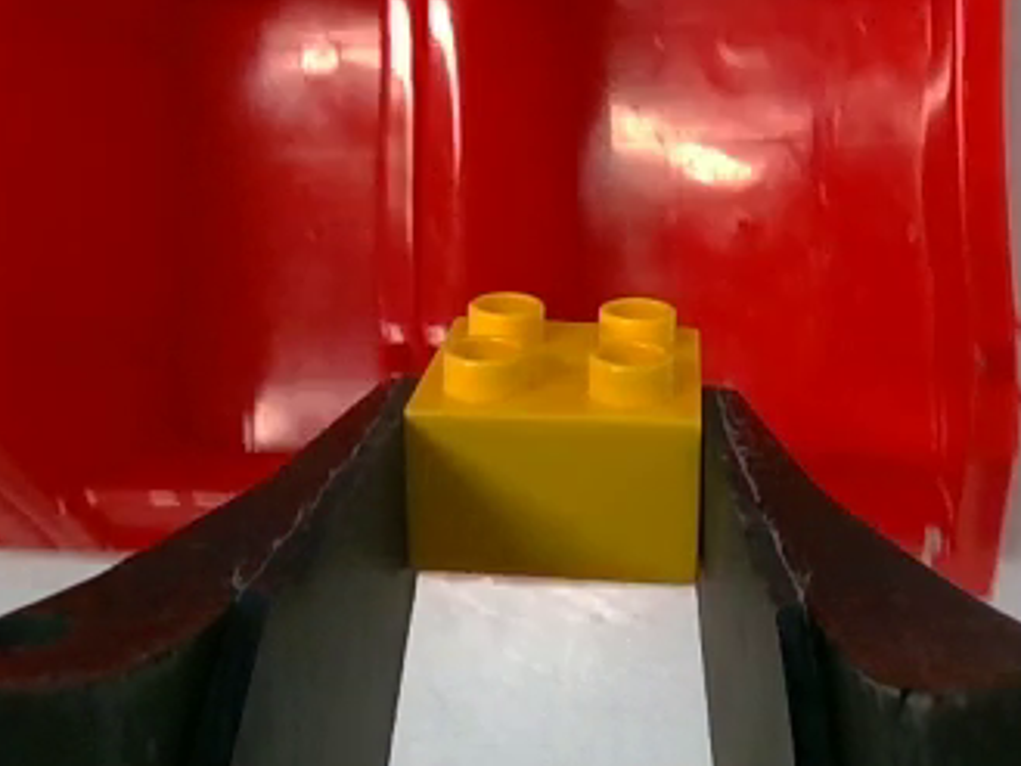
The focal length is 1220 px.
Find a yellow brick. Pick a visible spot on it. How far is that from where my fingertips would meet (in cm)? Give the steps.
Where the fingertips would meet: at (557, 411), depth ≈ 14.9 cm
Yellow brick: at (553, 435), depth ≈ 12.4 cm
Ahead = object depth − fingertip depth = 12.4 − 14.9 = -2.5 cm
Right of the fingertips ≈ 0.0 cm
Down from the fingertips ≈ -0.1 cm
Straight-line distance = √(ahead² + right² + down²) = √((-2.5)² + 0.0² + (-0.1)²) = 2.5 cm
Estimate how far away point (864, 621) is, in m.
0.079
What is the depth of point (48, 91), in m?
0.304
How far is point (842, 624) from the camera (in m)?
0.078
